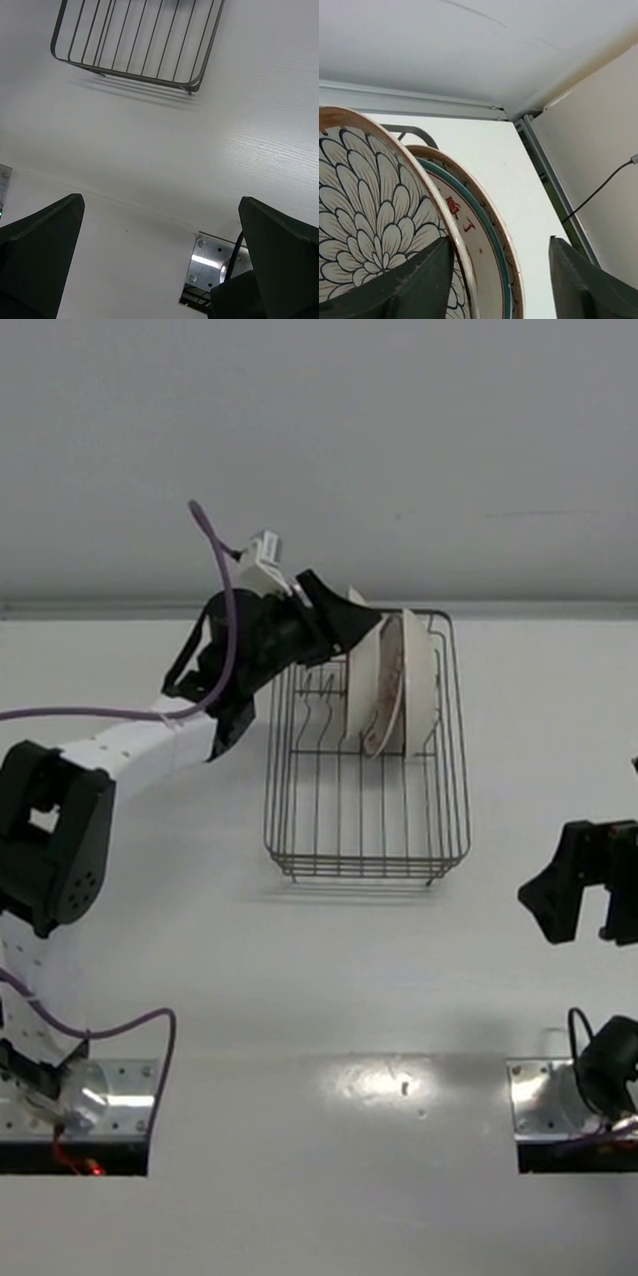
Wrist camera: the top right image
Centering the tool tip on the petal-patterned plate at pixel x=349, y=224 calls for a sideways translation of 10 centimetres left.
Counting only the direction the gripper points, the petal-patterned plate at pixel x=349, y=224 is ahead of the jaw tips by 5 centimetres.
